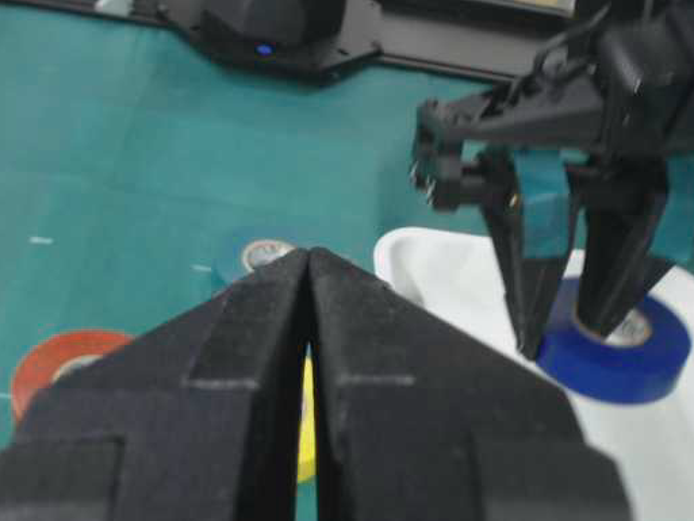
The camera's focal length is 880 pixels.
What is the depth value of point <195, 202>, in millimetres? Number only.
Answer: 592
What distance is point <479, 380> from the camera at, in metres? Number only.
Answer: 0.098
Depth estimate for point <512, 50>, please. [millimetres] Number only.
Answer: 877
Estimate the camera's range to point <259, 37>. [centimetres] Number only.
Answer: 74.2
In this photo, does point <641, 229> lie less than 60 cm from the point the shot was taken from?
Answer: yes
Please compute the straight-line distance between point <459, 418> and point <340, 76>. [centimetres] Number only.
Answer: 69.9
